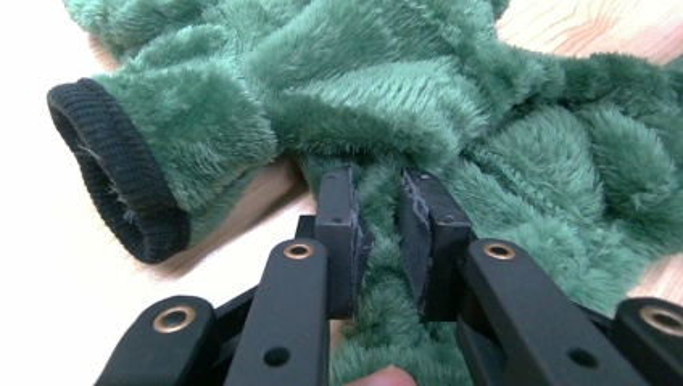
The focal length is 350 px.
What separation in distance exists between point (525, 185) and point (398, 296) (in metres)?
0.051

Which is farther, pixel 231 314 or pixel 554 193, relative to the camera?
pixel 554 193

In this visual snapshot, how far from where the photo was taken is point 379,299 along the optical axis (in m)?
0.096

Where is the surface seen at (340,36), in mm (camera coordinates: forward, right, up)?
(104, 0, 47)

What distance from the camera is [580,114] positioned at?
0.371 feet

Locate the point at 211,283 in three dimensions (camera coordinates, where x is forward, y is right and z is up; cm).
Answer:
(9.9, -3.7, -2.6)

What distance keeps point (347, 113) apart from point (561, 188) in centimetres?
6.9

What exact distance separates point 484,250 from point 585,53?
158 mm

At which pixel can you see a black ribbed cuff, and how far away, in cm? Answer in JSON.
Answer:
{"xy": [113, 169], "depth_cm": 8.0}

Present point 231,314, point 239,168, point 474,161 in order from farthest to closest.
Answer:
point 474,161 → point 239,168 → point 231,314

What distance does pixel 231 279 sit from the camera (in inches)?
3.91

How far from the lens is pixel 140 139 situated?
0.268 ft

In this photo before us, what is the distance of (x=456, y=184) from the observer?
0.108 m

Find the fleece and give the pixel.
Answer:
(403, 97)

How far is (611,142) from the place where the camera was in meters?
0.104

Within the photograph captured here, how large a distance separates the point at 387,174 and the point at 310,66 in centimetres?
4.0

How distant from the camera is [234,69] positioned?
0.094m

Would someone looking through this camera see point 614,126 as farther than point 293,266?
Yes

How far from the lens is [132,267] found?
9.7 centimetres
